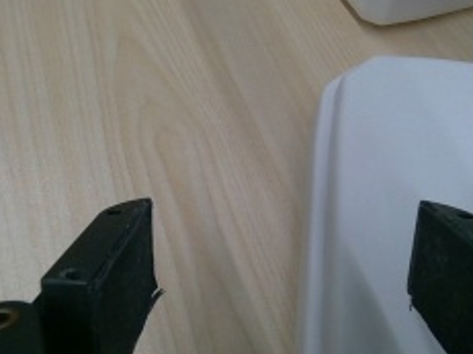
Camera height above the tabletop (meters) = 0.149
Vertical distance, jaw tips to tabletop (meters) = 0.045
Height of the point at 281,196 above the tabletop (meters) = 0.000
